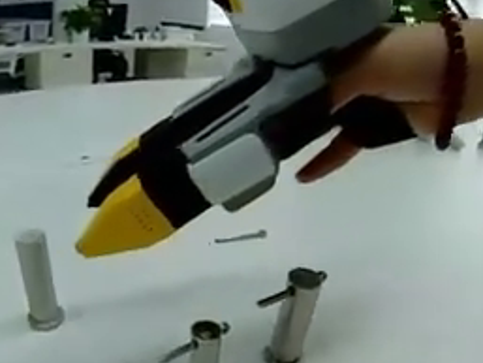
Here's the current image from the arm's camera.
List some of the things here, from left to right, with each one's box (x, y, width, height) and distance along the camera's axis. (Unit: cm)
1. white cylinder: [15, 229, 49, 102], 23.9 cm
2. green potted plant: [60, 4, 36, 37], 300.7 cm

